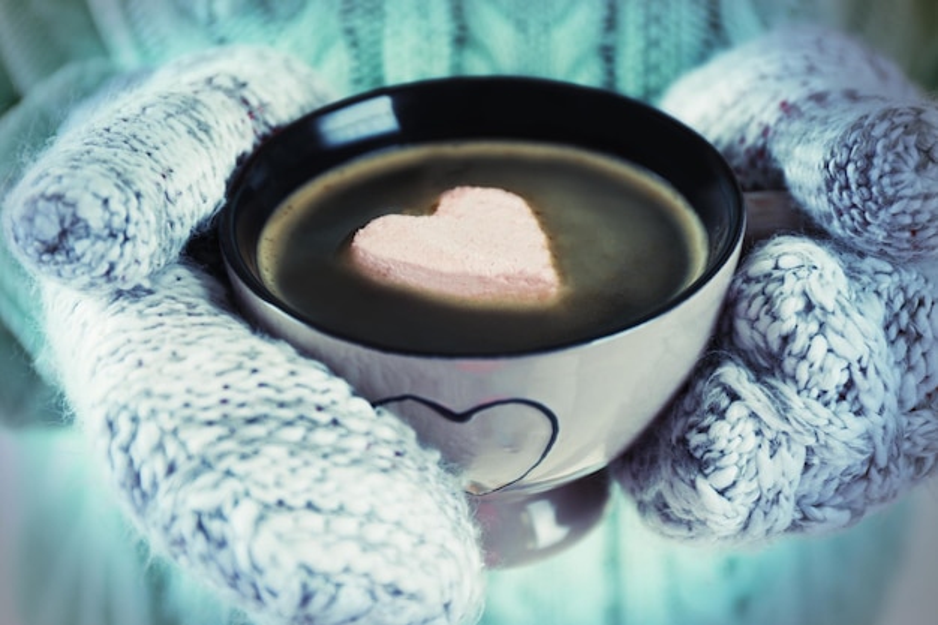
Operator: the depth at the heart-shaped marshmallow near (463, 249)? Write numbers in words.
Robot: Thirty-two centimetres.
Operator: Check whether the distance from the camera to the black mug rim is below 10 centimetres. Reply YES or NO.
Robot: NO.
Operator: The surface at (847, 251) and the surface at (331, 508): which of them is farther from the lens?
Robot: The surface at (847, 251).
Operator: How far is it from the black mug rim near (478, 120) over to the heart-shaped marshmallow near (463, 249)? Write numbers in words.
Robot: Five centimetres.
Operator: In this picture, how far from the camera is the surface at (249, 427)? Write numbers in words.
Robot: Twenty-eight centimetres.
